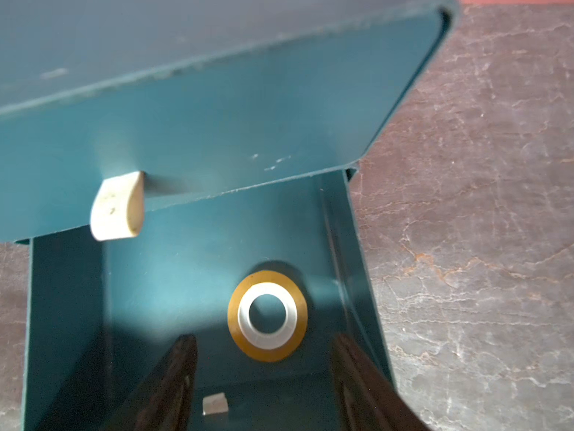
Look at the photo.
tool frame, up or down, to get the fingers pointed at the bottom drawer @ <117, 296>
Down.
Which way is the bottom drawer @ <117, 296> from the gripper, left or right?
Left.
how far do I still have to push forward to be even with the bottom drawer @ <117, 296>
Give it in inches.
3.0 inches.
